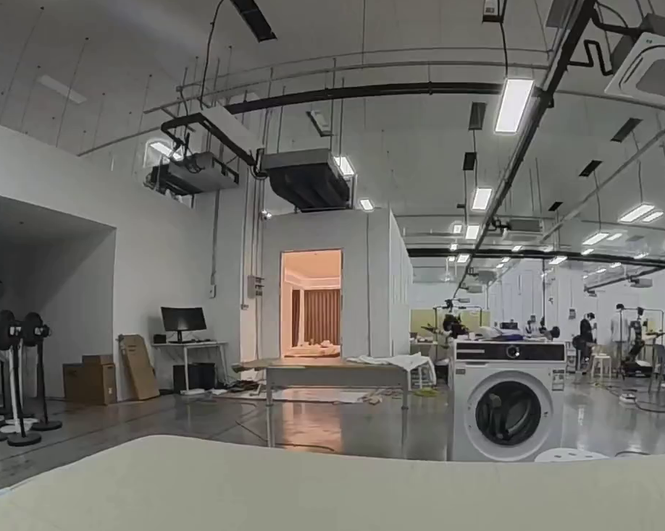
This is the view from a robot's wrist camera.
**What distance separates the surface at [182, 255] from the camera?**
676.3 cm.

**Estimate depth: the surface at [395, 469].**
83.1 cm.

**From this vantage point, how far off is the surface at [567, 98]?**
656.7 cm.

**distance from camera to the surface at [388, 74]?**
641.4 cm.

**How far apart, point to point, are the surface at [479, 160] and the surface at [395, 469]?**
941.9 cm.

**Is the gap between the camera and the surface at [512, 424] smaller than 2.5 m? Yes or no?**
Yes.

